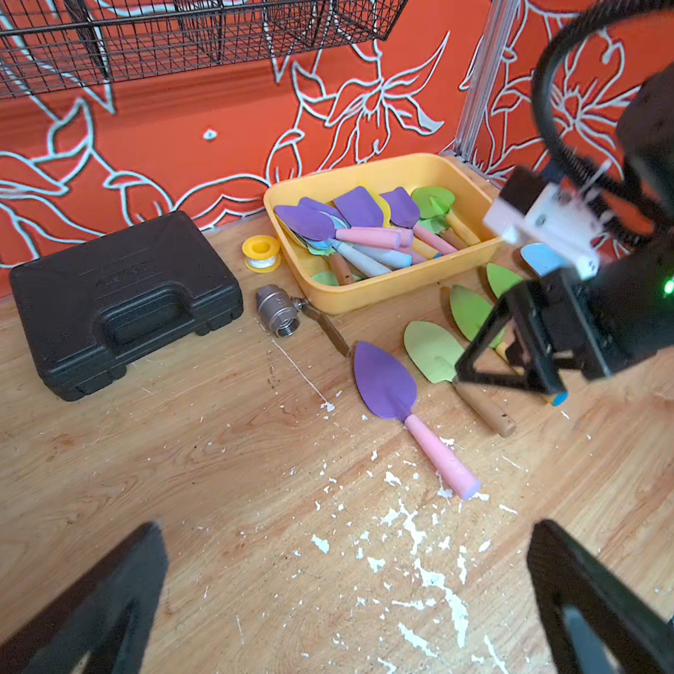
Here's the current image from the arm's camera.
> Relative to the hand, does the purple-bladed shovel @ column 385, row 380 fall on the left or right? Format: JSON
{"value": "right"}
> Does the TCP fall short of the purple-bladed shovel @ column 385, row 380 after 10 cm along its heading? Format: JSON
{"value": true}
